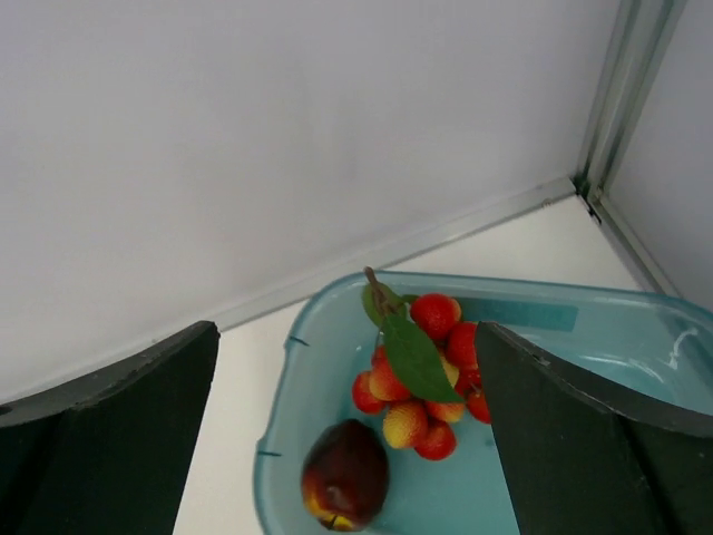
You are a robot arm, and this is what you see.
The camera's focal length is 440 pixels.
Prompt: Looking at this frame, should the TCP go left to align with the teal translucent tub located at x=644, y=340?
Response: no

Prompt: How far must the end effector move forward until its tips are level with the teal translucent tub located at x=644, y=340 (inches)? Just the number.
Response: 4.2

